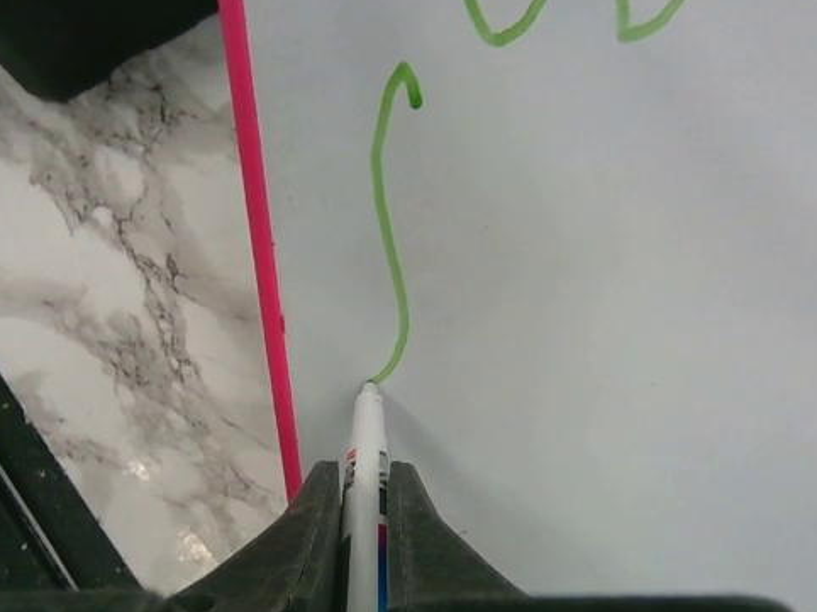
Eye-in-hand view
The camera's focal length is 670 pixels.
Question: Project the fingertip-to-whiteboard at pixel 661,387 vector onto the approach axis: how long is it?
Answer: 1.3 inches

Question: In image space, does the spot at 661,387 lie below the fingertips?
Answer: No

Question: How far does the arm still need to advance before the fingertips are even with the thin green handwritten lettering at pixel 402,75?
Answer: 2.6 inches

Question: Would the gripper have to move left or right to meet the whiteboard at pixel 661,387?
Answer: Right

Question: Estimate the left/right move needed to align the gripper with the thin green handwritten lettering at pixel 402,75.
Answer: Right by 0.3 inches

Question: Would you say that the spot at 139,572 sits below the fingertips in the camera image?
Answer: Yes

